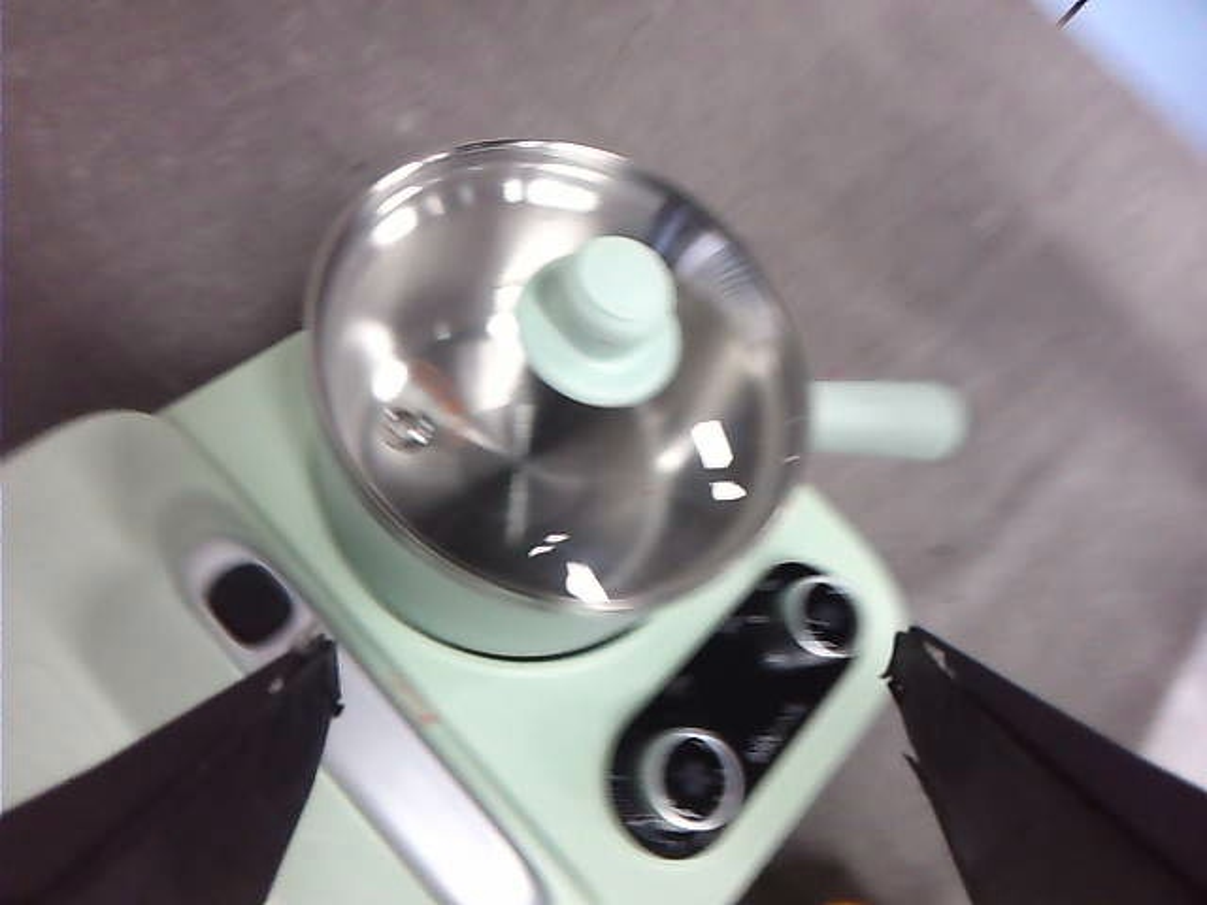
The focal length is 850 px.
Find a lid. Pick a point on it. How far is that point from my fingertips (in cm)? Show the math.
Where the fingertips would meet: pixel (624, 659), depth ≈ 12.3 cm
Lid: pixel (559, 368), depth ≈ 23.8 cm
Forward = object depth - fingertip depth = 23.8 - 12.3 = 11.5 cm
Right of the fingertips ≈ -1.7 cm
Down from the fingertips ≈ -5.3 cm
Total distance = √(forward² + right² + down²) = √(11.5² + (-1.7)² + (-5.3)²) = 12.8 cm
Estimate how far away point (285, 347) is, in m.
0.329
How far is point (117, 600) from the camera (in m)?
0.250
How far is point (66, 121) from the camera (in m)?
0.396
